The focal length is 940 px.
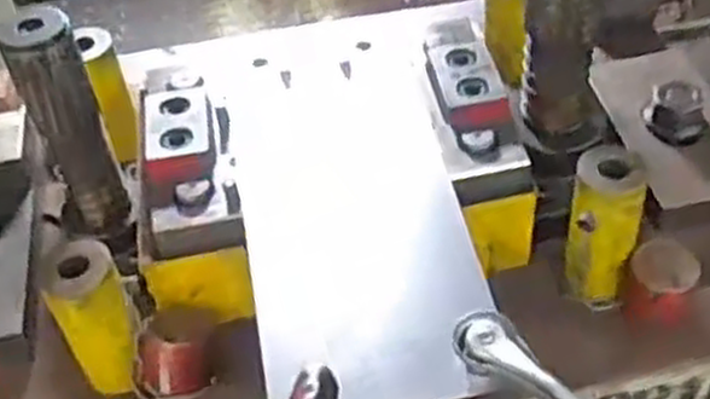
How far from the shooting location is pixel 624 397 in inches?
21.45

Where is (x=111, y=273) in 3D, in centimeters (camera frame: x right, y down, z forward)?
(-13.2, 4.0, 51.4)

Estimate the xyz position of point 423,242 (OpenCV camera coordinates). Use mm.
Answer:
(37, 23, 513)

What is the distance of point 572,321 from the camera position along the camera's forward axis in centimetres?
58.2

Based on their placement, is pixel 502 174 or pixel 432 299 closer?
pixel 432 299

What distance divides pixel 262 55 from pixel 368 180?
0.464 ft

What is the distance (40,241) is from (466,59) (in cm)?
31.1

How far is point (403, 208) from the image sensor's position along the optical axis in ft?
1.749

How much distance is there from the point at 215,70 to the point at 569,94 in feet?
0.763

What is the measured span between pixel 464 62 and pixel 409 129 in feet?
0.209

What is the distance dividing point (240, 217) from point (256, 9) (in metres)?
0.938

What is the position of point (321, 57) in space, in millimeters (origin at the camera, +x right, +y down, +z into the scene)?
(-22, -94, 630)

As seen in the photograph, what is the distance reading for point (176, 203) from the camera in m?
0.546

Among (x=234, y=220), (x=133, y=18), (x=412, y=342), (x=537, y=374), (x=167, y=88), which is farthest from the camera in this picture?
(x=133, y=18)

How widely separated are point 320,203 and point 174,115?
0.369 feet

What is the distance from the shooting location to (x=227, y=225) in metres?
0.541

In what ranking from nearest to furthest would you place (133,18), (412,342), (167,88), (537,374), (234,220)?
1. (537,374)
2. (412,342)
3. (234,220)
4. (167,88)
5. (133,18)

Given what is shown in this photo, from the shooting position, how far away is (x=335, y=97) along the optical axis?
0.604m

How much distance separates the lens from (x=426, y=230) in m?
0.519

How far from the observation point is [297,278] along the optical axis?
503 mm

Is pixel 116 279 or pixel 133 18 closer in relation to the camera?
pixel 116 279

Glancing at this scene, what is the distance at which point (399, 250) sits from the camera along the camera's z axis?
0.513m

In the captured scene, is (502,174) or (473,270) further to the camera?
(502,174)
